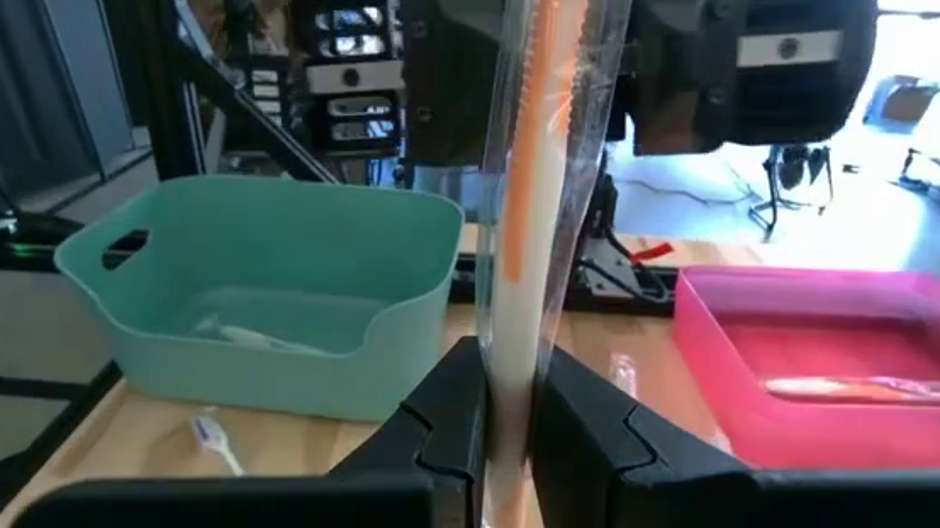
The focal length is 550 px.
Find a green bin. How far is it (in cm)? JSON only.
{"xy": [270, 309], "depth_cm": 52.3}
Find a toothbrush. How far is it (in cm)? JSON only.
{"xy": [538, 153], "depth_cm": 8.0}
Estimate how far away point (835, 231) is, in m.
2.71
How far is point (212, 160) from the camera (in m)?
0.51
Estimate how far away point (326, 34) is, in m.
0.18
